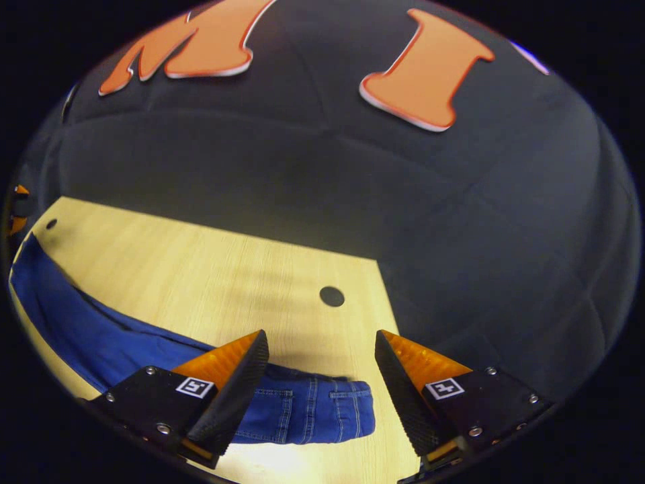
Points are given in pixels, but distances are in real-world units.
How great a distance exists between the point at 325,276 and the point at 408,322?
24.9 centimetres

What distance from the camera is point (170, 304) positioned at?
323mm

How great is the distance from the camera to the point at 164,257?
407 millimetres

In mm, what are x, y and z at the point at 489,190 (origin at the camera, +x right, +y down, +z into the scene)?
(288, -103, 280)

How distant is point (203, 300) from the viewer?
0.360m

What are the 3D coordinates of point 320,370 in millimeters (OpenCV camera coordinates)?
(-3, 256, 319)

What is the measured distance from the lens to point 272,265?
0.500 metres

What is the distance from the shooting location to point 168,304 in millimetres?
322

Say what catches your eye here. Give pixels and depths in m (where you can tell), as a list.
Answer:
- jeans [304, 410]
- table [190, 269]: 0.409 m

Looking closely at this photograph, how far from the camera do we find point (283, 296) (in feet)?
1.425

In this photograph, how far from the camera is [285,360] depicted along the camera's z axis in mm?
317

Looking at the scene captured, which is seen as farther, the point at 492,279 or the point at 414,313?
the point at 414,313

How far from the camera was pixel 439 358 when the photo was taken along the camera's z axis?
95 millimetres

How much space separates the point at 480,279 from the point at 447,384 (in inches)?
15.30

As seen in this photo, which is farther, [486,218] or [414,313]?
[414,313]

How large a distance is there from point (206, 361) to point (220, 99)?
1.246 feet

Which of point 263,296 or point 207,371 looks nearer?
point 207,371

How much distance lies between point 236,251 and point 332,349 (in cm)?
33.6
